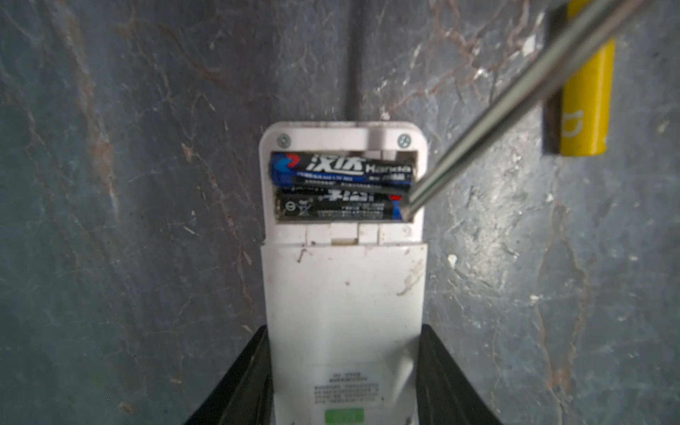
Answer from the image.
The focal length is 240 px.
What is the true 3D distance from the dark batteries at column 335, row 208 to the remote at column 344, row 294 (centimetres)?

2.7 cm.

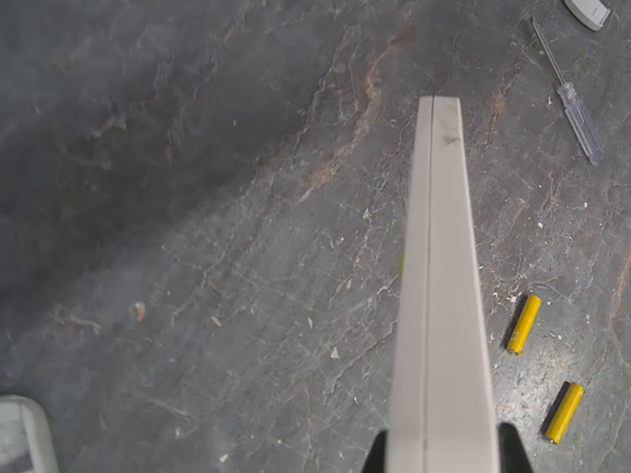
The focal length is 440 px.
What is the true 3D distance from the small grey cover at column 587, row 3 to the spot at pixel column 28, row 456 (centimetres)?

52.3 cm.

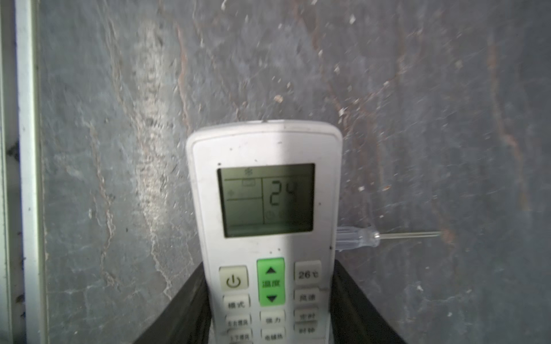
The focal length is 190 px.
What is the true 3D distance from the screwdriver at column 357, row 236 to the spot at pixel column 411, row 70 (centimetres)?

14.6 cm.

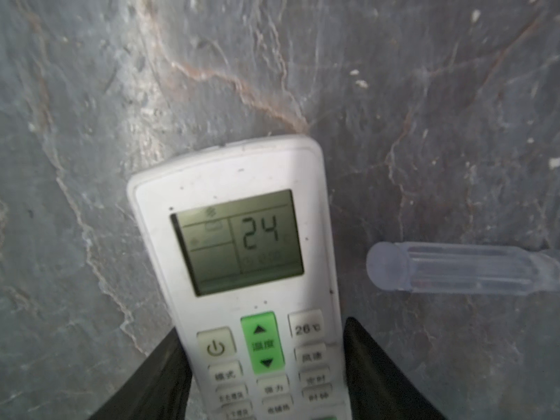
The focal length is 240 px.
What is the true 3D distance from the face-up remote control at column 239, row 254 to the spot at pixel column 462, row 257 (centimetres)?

8.3 cm.

